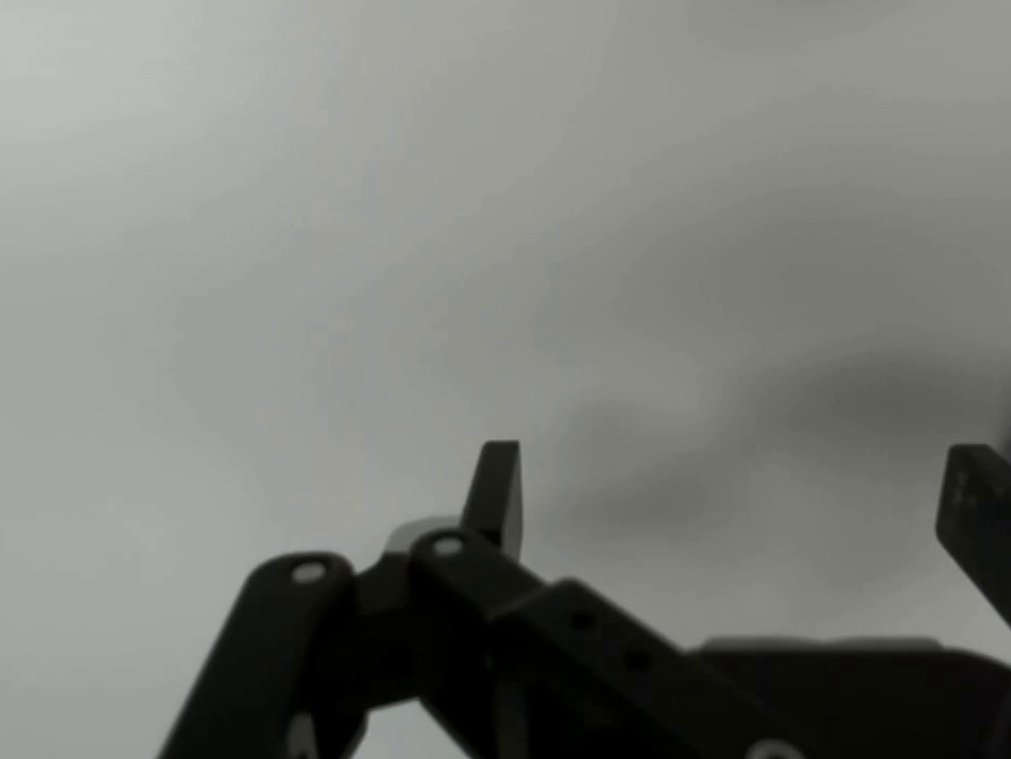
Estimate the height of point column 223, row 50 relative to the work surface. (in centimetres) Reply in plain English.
Its height is 0.0 cm.
